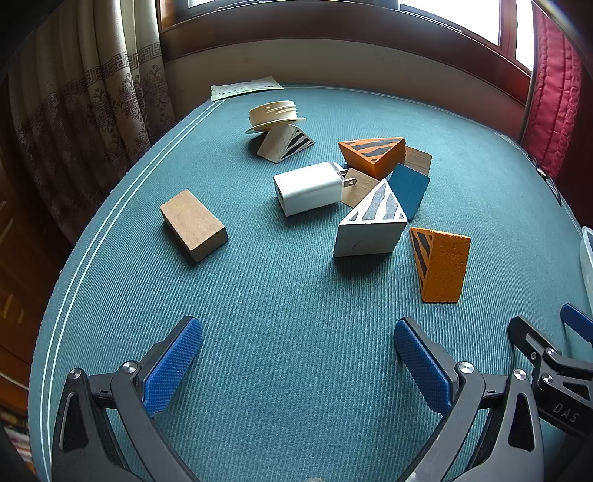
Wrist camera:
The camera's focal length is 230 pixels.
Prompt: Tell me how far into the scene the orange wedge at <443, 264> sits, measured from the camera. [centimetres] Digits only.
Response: 11.4

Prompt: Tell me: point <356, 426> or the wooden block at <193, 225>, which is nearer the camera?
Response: point <356, 426>

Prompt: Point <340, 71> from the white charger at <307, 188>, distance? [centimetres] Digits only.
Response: 47.9

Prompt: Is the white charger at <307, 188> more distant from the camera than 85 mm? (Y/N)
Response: Y

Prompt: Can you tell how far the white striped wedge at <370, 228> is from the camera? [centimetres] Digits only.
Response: 11.9

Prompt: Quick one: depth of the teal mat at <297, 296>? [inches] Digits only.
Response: 4.9

